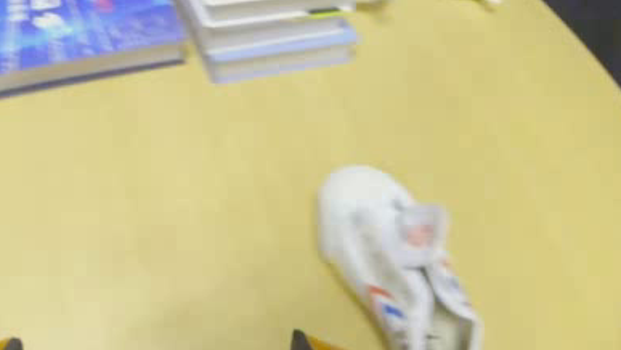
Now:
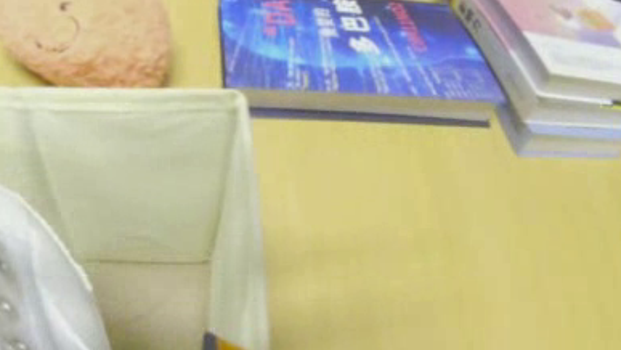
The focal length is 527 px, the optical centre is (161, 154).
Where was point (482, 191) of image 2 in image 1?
[169, 128]
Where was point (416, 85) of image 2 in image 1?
[91, 46]
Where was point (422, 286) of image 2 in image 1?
[100, 225]
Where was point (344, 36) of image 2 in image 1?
[32, 16]
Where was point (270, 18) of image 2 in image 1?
out of view
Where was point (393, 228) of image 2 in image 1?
[74, 179]
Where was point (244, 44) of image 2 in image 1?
out of view
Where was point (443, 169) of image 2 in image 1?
[130, 115]
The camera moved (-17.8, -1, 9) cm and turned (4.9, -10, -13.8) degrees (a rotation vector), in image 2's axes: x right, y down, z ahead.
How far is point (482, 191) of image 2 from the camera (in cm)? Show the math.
In image 1: (169, 128)
Lens distortion: too large to triangulate
Depth by eye: about 38.6 cm
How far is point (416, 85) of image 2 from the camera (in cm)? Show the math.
In image 1: (91, 46)
Lens distortion: too large to triangulate
Depth by eye: about 42.1 cm
